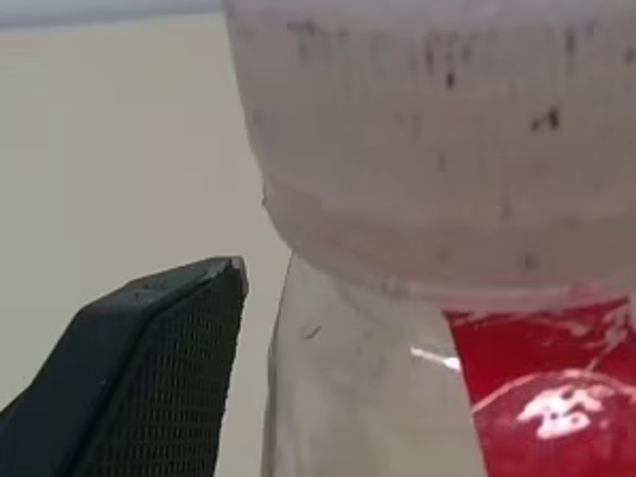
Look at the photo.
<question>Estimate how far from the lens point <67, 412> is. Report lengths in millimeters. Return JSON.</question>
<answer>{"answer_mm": 67}</answer>
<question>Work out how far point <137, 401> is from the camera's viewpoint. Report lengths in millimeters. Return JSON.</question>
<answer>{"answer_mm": 72}</answer>
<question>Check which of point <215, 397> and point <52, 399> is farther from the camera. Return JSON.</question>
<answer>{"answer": "point <215, 397>"}</answer>
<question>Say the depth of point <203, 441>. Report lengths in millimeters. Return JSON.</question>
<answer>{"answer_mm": 87}</answer>
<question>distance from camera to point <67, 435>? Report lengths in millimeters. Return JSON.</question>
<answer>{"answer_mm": 65}</answer>
